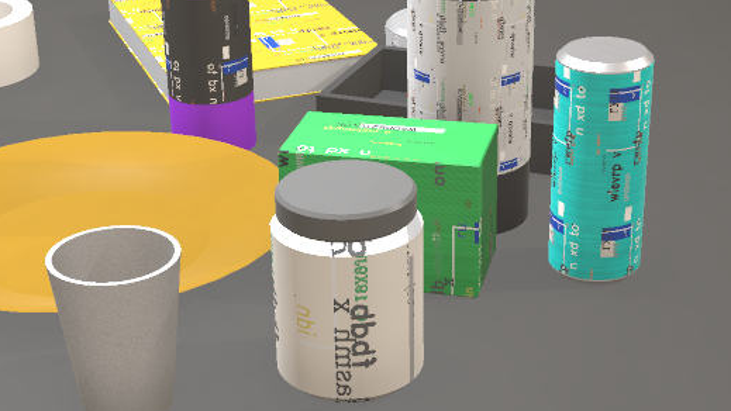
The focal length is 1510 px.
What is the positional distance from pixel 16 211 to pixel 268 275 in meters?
0.189

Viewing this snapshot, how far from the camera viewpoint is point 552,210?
87.2cm

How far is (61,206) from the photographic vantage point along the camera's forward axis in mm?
977

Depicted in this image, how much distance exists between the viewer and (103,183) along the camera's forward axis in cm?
100.4

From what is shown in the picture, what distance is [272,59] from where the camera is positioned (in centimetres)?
116.2

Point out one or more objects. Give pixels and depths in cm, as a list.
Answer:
- cup (119,318): 71.3 cm
- can (599,158): 83.6 cm

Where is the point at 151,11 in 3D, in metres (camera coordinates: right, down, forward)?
(-0.181, -0.164, 1.281)

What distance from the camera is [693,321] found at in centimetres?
83.2

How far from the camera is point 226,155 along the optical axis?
1.005m

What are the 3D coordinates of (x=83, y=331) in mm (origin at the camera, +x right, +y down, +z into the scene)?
(-135, 60, 719)

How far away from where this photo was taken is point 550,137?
100.6cm

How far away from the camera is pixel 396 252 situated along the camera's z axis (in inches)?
28.71
